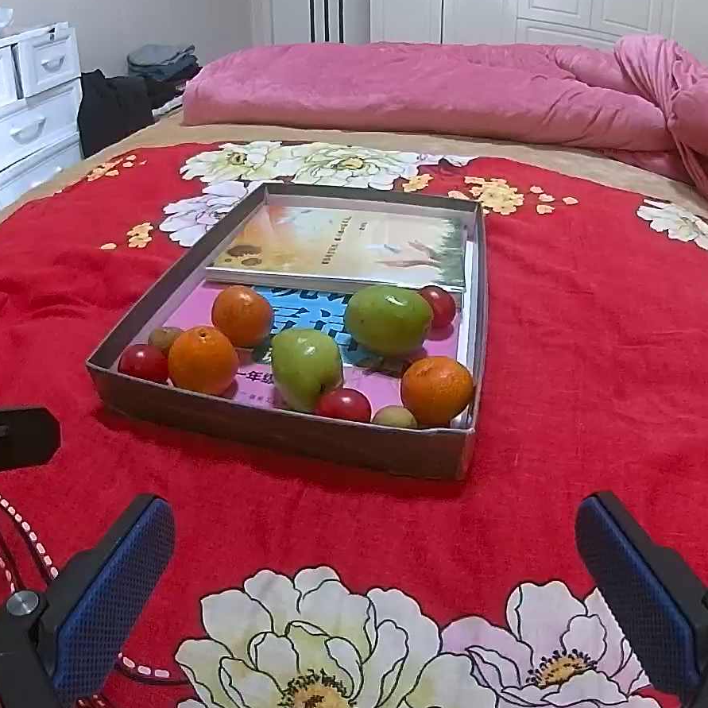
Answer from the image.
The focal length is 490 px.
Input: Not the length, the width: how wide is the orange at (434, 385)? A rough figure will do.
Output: 4 cm.
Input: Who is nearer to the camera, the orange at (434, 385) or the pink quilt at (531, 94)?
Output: The orange.
